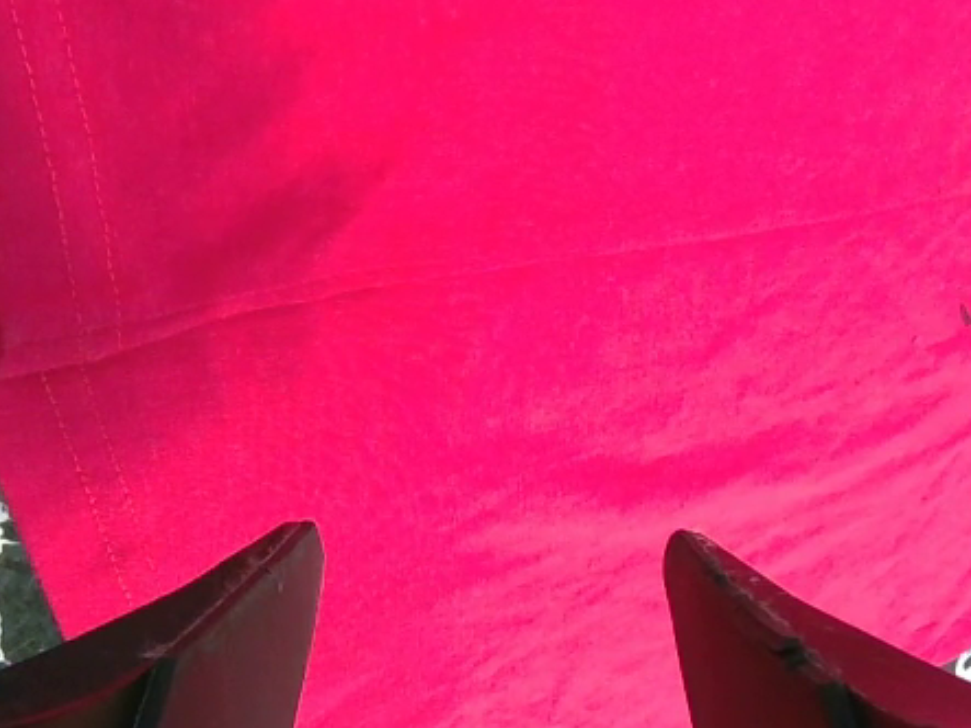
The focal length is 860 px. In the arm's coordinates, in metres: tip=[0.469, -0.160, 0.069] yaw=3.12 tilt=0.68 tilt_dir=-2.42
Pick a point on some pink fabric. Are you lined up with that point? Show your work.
Pink fabric: pixel (503, 244)
Spot straight below the gripper: (373, 439)
Offset right in the picture: about 0.030 m
Offset up in the picture: about 0.041 m
Picture right, in the arm's axes = (cos(yaw), sin(yaw)) = (cos(3.12), sin(3.12)) = (-1.000, 0.022)
Picture up, in the arm's axes = (-sin(yaw), cos(yaw)) = (-0.022, -1.000)
Move = offset right * picture right + offset up * picture up = 0.030 * (-1.000, 0.022) + 0.041 * (-0.022, -1.000) = (-0.031, -0.040) m
Goal = tip + move = (0.469, -0.160) + (-0.031, -0.040) = (0.438, -0.200) m
Distance to move = sqrt((-0.031)^2 + (-0.040)^2) = 0.051 m
Lined up (within 0.02 m)? 0.051 >= 0.02, so no
